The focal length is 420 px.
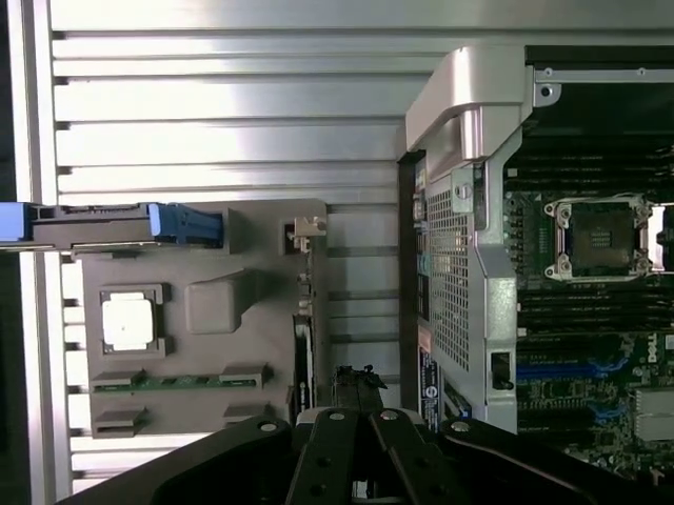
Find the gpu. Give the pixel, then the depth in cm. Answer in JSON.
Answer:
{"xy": [302, 337], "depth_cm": 30.0}

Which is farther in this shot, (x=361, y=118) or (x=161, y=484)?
(x=361, y=118)

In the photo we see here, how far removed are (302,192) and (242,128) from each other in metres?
0.079

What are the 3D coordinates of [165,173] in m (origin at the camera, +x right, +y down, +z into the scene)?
(-0.154, -0.076, 0.374)

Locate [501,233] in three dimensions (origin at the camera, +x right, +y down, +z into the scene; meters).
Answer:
(0.091, -0.013, 0.228)

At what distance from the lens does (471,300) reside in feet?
0.772

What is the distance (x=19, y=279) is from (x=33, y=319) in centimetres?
4.3

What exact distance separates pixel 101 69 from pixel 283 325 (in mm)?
282

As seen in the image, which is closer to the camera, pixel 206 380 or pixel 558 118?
pixel 558 118

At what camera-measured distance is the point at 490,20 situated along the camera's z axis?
1.233 ft

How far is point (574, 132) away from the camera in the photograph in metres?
0.344

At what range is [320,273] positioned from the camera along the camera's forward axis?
14.90 inches

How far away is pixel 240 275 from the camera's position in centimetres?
30.8

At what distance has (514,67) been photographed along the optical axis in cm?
21.0

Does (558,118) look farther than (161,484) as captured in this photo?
Yes

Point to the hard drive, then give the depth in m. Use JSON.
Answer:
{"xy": [104, 226], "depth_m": 0.219}

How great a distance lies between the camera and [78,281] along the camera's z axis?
0.372m

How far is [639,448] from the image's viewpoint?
376 millimetres

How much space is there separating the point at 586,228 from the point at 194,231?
32.8cm
